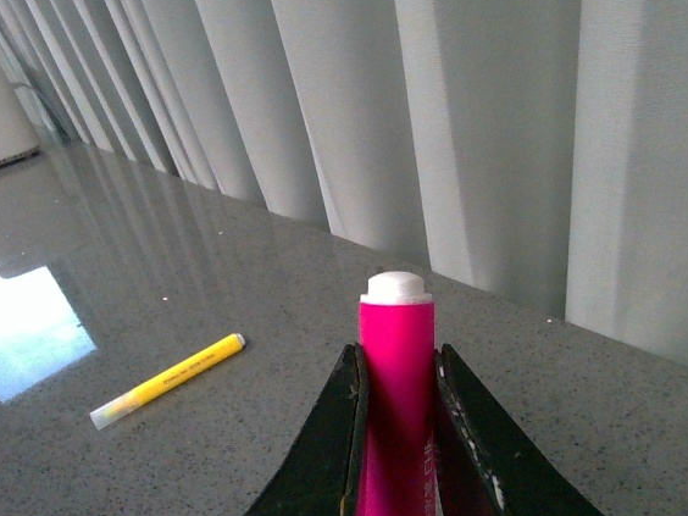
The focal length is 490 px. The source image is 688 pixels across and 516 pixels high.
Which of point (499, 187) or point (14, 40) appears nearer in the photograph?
point (499, 187)

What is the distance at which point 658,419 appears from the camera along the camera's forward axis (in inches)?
11.80

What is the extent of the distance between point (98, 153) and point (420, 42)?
1182 millimetres

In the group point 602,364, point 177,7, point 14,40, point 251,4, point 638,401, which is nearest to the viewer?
point 638,401

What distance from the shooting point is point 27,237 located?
0.824 meters

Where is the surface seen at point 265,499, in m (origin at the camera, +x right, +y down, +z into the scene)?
(-0.010, 0.030, 0.061)

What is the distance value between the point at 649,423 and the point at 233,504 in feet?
0.867

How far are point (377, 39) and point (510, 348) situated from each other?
0.957 ft

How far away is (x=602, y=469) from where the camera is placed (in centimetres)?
28.0

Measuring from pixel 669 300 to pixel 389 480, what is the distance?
1.055 feet

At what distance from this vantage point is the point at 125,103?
2.923 feet

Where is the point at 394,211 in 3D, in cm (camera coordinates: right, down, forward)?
(5.6, -5.1, 53.4)

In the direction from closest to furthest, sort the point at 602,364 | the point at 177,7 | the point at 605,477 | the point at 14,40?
the point at 605,477 → the point at 602,364 → the point at 177,7 → the point at 14,40

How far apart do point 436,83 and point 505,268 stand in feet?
0.600

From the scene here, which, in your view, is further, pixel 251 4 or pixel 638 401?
pixel 251 4

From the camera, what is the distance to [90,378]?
1.473 ft

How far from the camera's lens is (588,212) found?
12.81 inches

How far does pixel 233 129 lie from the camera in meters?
0.677

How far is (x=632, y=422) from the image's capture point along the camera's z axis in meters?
0.301

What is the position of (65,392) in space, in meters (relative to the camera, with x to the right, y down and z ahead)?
(-0.253, 0.122, 0.439)

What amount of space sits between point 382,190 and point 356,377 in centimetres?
45.0

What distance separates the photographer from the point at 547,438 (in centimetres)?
30.4

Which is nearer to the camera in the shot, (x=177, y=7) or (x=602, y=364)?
(x=602, y=364)
